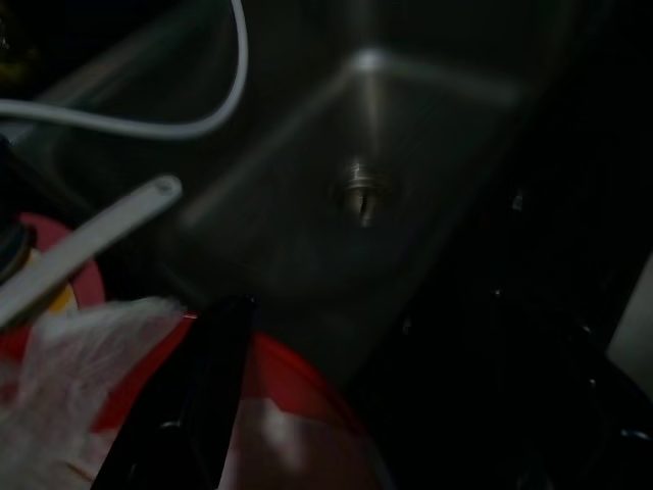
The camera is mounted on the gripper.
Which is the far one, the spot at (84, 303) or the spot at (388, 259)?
I'd go with the spot at (388, 259).
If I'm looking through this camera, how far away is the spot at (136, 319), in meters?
The spot at (136, 319) sits about 0.131 meters away.
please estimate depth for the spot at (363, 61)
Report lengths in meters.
0.622 meters from the camera.
